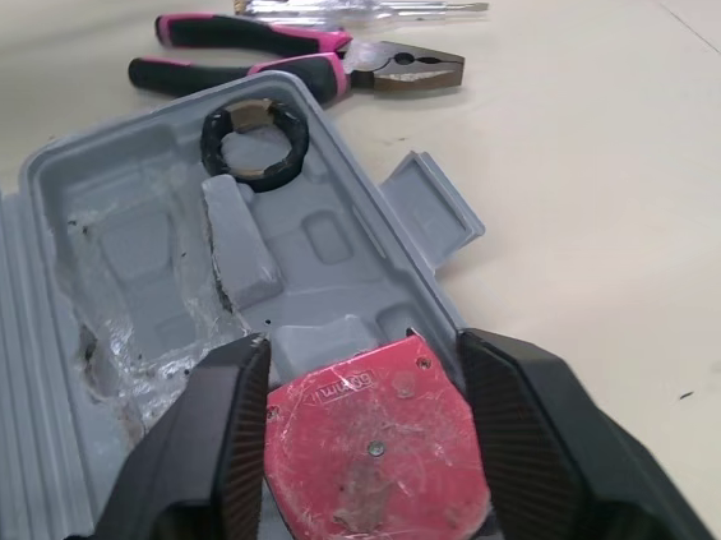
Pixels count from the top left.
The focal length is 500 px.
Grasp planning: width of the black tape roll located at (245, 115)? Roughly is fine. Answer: 0.04 m
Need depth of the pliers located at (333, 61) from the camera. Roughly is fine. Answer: 0.22 m
